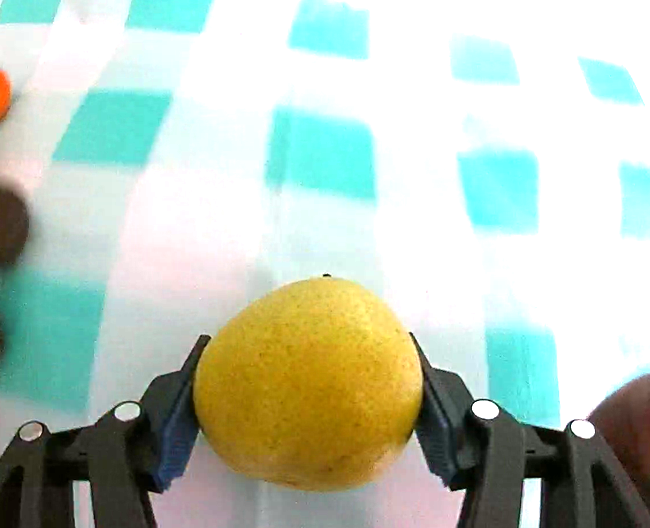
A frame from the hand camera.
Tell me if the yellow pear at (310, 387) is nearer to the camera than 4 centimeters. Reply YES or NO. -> NO.
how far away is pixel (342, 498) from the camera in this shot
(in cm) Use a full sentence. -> In camera coordinates, pixel (342, 498) has a depth of 11 centimeters.
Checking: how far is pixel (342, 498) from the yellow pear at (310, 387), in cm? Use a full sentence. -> The 3D distance between pixel (342, 498) and the yellow pear at (310, 387) comes to 7 centimeters.
